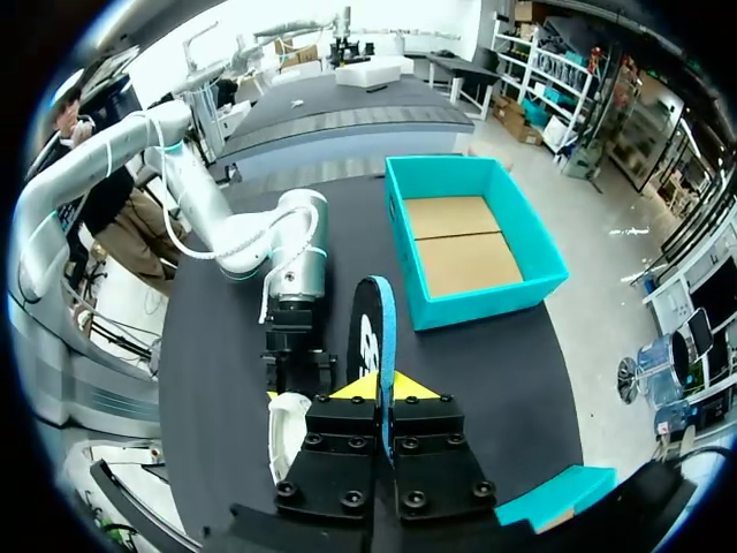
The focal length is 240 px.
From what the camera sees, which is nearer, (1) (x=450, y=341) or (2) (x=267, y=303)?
(2) (x=267, y=303)

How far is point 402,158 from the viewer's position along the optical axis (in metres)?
0.514

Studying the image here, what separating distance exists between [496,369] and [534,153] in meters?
3.097

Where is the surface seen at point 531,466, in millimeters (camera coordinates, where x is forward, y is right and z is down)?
(316, 292, 367)

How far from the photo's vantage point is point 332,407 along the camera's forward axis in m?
0.084

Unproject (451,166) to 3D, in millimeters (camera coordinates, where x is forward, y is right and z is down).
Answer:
(546, 165, -296)

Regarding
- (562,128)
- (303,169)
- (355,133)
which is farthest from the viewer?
(562,128)

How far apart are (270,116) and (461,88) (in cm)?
343.8

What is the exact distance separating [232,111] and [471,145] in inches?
90.70

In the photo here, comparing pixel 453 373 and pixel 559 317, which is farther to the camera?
pixel 559 317

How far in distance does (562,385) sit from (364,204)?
66.8cm

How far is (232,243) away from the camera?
1.129ft

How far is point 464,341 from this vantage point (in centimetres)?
45.2

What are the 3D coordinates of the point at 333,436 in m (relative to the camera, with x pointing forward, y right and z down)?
(0.073, -0.019, 0.055)

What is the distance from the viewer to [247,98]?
2468mm

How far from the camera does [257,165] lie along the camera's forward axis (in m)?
0.947

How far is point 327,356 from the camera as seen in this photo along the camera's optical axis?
0.375 meters

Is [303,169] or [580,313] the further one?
[580,313]

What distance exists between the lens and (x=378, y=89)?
1.181m

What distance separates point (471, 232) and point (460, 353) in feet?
1.009

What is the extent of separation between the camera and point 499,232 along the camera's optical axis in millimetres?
582

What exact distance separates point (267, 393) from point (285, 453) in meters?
0.147

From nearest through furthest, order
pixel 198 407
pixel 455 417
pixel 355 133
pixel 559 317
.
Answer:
1. pixel 455 417
2. pixel 198 407
3. pixel 355 133
4. pixel 559 317
